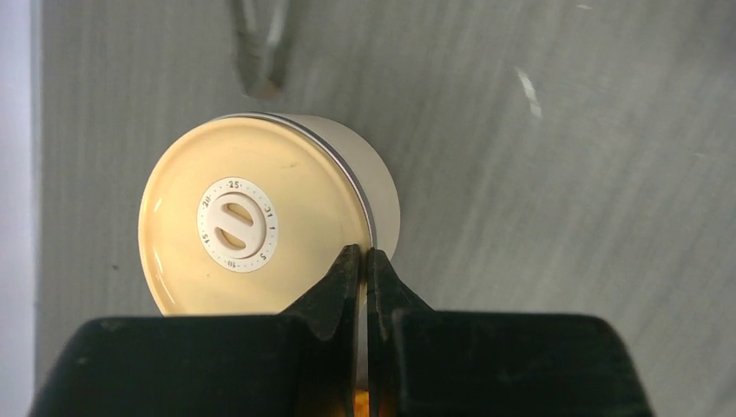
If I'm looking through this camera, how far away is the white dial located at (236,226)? Roughly 16.2 centimeters
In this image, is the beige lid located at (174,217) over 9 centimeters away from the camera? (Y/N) Y
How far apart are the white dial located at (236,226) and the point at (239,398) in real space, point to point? Roughly 14.0 centimeters
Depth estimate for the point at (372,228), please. Roughly 14.9 centimeters
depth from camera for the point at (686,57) Roughly 16.3 centimeters
